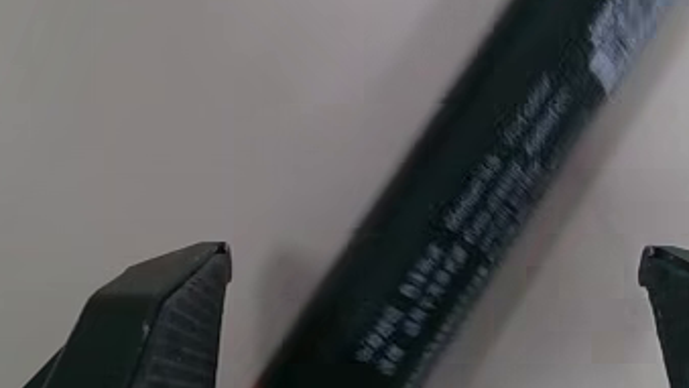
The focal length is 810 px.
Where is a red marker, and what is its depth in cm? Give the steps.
Pixel: (484, 222)
Endpoints: (376, 201), (491, 277)
Span in pixels = √((491 - 376)² + (277 - 201)²) = 138 px
Physical span ≈ 1.9 cm
Distance = focal length · physical span / span in pixels = 810 · 1.9 / 138 = 11.2 cm
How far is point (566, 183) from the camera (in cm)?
11.9
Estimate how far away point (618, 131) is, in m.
0.119
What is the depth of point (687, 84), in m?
0.119
